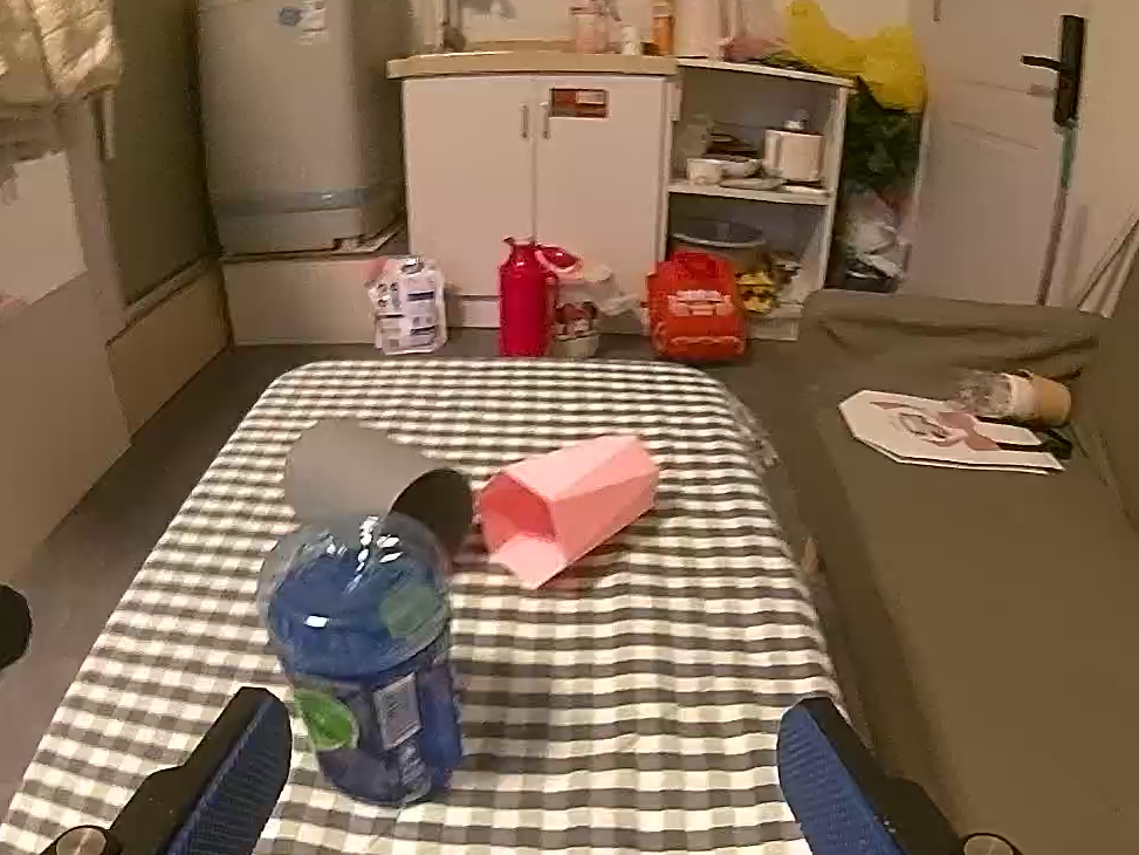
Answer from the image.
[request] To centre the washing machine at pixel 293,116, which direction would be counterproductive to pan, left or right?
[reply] right
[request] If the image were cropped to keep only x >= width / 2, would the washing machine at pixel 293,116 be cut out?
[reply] yes
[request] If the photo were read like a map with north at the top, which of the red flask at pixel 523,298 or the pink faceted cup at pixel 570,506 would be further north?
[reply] the red flask
